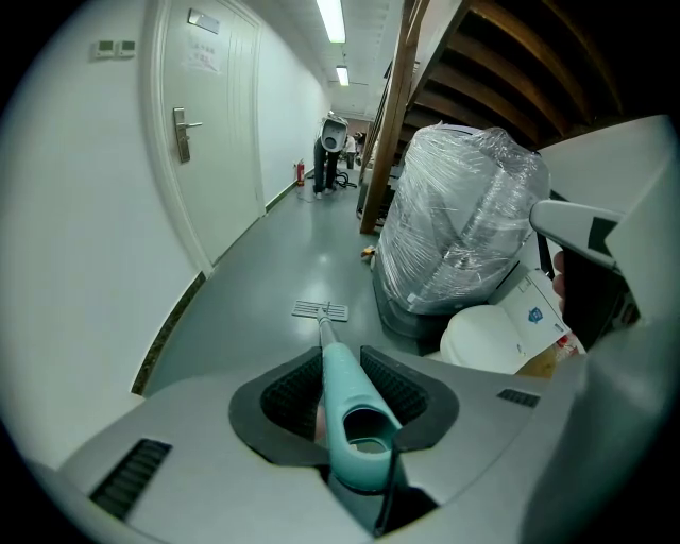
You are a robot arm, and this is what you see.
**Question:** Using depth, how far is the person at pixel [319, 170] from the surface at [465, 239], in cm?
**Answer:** My estimate is 262.1 centimeters.

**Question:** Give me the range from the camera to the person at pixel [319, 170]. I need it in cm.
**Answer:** Close to 247.7 centimeters.

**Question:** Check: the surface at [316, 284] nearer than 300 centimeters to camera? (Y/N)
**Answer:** Y

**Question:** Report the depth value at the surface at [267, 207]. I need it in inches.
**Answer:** Around 87.4 inches.

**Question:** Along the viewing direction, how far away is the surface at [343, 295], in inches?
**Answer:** Somewhere near 51.8 inches.

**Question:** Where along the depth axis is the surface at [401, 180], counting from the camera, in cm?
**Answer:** Its depth is about 98.3 centimeters.

